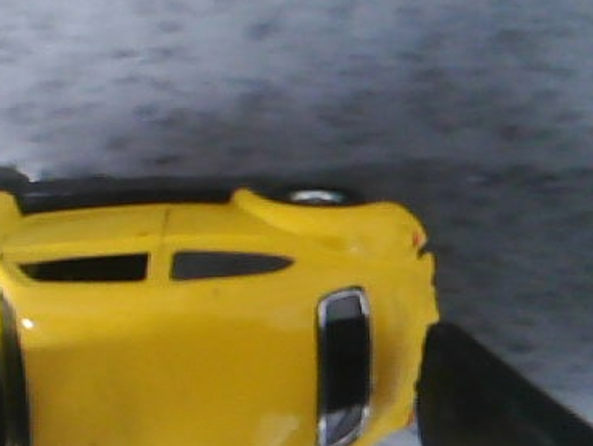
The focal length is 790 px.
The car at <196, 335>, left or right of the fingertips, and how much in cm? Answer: 0.4 to the left
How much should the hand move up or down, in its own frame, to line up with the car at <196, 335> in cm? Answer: 1.4 up
